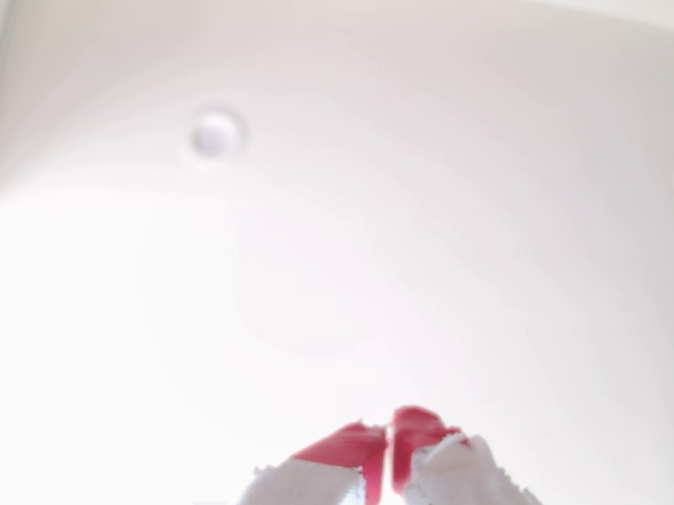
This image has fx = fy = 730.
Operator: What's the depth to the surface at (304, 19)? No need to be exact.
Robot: 73 cm
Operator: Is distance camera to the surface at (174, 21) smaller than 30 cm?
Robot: No
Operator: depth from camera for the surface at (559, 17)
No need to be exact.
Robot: 75 cm
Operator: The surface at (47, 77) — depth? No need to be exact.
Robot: 71 cm
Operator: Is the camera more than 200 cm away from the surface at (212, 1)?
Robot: No
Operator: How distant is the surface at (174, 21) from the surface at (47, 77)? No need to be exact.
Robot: 15 cm
